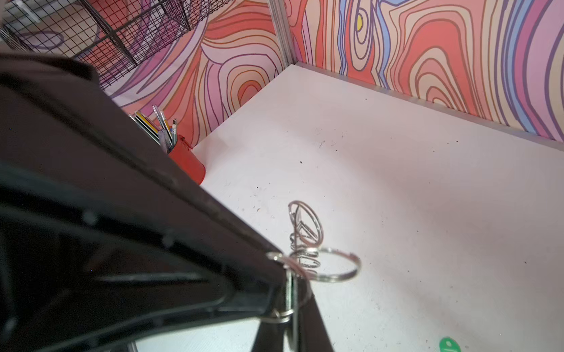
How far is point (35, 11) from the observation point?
37.3 centimetres

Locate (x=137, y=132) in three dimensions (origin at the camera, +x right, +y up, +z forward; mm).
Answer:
(-39, 11, 62)

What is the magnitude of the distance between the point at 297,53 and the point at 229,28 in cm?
24.6

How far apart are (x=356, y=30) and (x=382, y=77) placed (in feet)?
0.421

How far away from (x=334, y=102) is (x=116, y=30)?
1.652 ft

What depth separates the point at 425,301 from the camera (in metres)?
0.321

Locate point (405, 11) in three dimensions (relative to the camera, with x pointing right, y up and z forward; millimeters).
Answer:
(255, 317, 445)

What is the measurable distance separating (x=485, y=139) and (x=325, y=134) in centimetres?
31.5

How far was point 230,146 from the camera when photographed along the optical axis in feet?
2.014

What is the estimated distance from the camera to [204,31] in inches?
22.98

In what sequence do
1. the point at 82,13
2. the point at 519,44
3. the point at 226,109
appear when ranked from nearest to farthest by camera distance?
the point at 519,44, the point at 82,13, the point at 226,109

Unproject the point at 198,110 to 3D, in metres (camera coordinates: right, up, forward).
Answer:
(-0.245, 0.183, 0.670)

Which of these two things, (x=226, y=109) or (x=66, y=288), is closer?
(x=66, y=288)

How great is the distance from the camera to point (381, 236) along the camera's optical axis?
1.260ft

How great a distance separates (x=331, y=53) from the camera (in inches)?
25.79

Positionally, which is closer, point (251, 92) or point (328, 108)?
point (328, 108)

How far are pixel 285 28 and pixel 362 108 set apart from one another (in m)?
0.378

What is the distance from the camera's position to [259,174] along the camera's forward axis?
0.530m

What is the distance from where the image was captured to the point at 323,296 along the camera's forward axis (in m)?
0.360

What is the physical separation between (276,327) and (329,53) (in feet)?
2.373

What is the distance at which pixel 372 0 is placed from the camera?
476mm

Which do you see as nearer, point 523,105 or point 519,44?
point 519,44

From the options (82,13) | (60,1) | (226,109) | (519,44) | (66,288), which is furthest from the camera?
(226,109)
